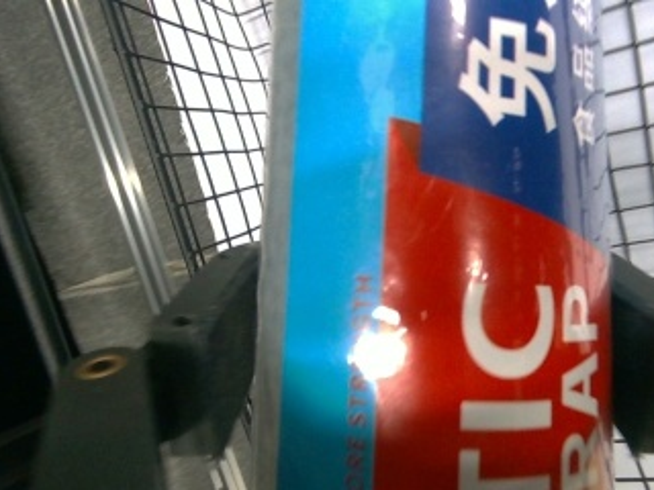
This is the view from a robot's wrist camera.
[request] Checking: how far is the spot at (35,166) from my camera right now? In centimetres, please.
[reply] 134
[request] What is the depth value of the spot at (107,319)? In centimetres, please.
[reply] 139
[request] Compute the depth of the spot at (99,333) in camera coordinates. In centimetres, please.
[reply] 141
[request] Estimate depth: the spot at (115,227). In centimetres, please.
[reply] 129
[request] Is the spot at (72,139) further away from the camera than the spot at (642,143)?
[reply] Yes.
